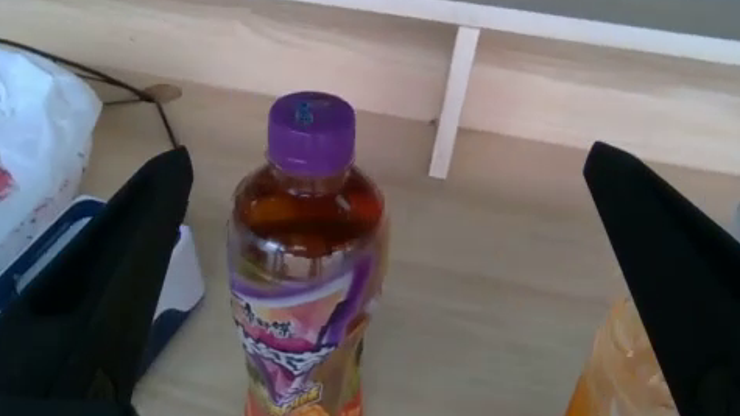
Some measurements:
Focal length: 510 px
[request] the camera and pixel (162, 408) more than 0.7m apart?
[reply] No
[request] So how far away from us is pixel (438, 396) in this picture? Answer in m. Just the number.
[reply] 0.35
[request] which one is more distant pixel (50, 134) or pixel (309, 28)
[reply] pixel (309, 28)
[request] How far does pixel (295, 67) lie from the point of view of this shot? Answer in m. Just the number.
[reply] 0.60
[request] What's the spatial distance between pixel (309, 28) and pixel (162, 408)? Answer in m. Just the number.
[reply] 0.41
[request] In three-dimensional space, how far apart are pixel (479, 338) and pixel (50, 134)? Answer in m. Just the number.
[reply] 0.39
